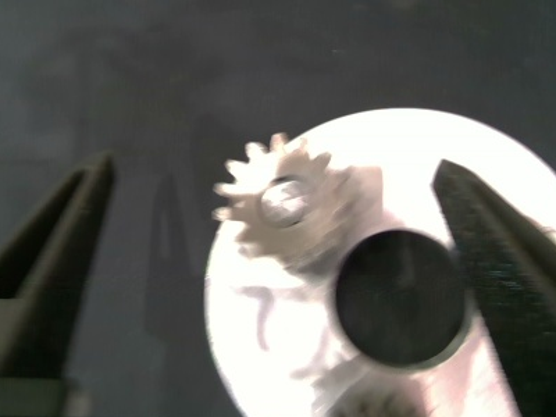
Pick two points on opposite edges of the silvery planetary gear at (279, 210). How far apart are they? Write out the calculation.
True size ≈ 3.6 cm
Edges: (265, 255), (302, 138)
Size in the image = √((302 - 265)² + (255 - 138)²) = 123 px
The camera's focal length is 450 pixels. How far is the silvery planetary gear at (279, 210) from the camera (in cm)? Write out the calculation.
Depth = focal length · true size / size in the image = 450 · 3.6 / 123 = 13.2 cm
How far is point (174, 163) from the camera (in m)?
0.176
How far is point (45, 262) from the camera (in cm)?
8.5
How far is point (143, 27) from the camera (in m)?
0.179
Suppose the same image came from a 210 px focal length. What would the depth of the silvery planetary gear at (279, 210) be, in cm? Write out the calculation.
Depth = focal length · true size / size in the image = 210 · 3.6 / 123 = 6.1 cm
